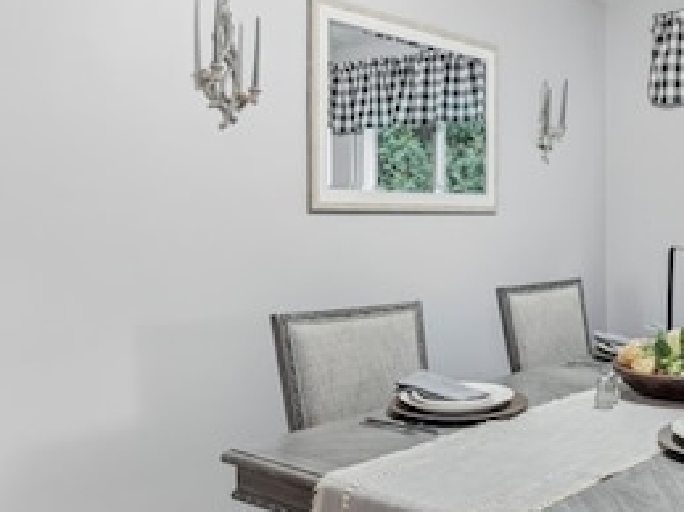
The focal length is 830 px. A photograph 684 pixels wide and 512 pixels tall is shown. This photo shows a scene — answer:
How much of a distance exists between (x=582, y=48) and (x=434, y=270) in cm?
157

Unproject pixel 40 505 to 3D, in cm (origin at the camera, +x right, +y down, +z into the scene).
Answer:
(-73, 63, 237)

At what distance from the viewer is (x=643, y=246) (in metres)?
4.08

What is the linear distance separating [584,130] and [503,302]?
5.60 feet

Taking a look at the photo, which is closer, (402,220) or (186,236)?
(186,236)

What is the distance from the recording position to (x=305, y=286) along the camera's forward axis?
291 centimetres

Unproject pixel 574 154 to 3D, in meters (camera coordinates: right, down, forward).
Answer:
(1.16, -0.51, 4.02)

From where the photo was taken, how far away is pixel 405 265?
3212mm

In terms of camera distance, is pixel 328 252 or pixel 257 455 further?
pixel 328 252

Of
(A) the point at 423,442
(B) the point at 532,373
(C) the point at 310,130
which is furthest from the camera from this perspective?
(C) the point at 310,130

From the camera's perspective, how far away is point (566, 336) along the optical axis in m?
2.89

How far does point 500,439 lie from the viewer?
1.71 meters

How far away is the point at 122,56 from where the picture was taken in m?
2.47

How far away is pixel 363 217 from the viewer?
3.07 metres

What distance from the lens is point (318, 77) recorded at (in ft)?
9.43

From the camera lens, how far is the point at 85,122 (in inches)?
94.9

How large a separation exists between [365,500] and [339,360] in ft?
2.51

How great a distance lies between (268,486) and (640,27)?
330cm

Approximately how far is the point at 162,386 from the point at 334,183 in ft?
2.87

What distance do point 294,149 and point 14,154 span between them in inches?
34.2

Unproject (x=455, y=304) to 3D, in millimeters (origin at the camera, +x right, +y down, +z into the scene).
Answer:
(472, 199, 3399)

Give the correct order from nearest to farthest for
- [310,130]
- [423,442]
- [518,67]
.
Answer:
[423,442] → [310,130] → [518,67]

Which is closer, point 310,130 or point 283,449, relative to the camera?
point 283,449
